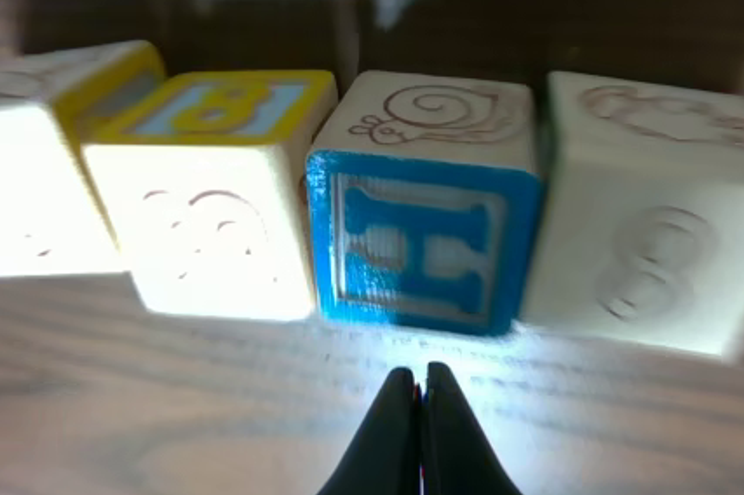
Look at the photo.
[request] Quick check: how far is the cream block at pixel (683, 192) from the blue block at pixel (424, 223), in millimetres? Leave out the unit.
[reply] 32
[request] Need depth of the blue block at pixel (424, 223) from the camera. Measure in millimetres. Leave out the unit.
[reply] 75
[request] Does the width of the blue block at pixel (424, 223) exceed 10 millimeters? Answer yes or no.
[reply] Yes.
